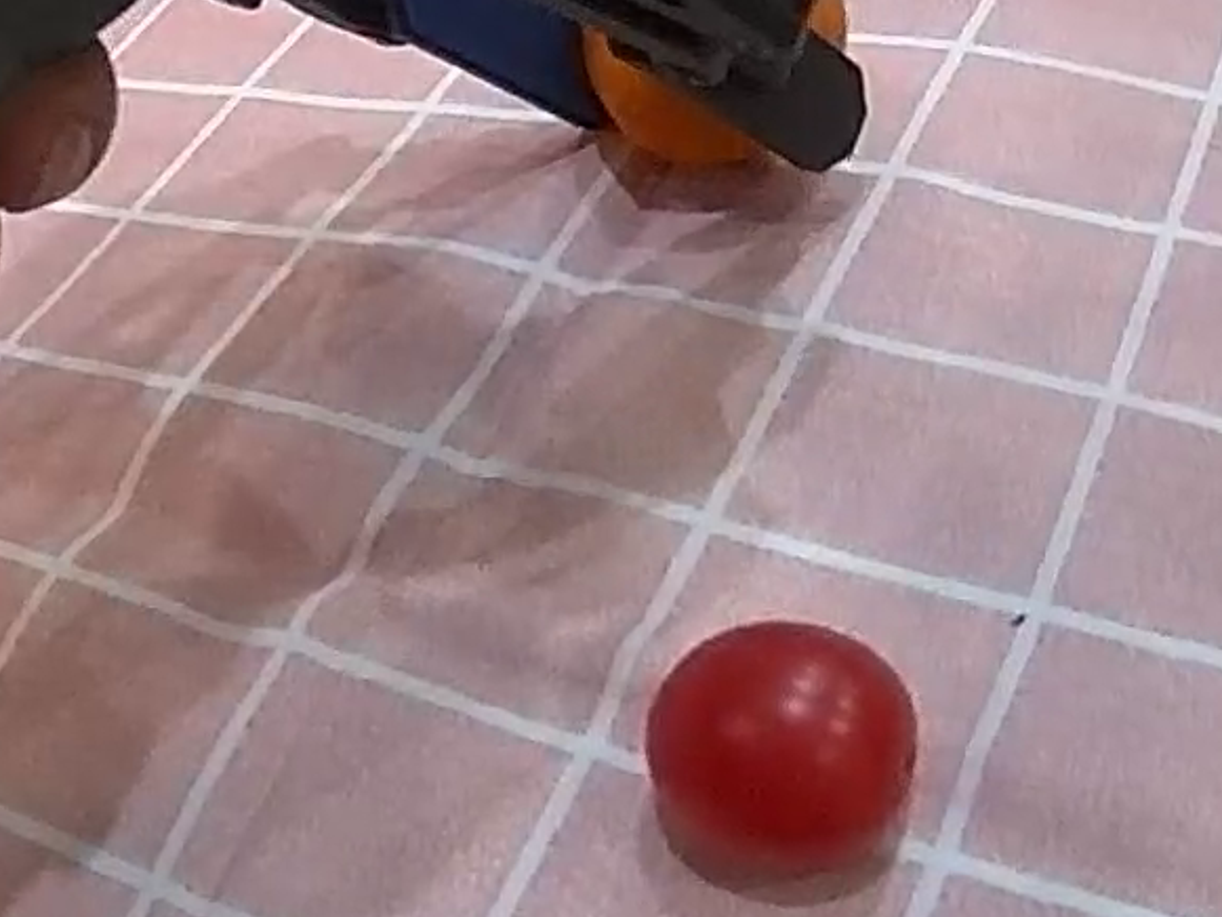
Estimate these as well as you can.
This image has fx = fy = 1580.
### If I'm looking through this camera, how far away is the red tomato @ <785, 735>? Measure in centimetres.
~16.9 centimetres

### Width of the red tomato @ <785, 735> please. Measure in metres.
~0.030 metres

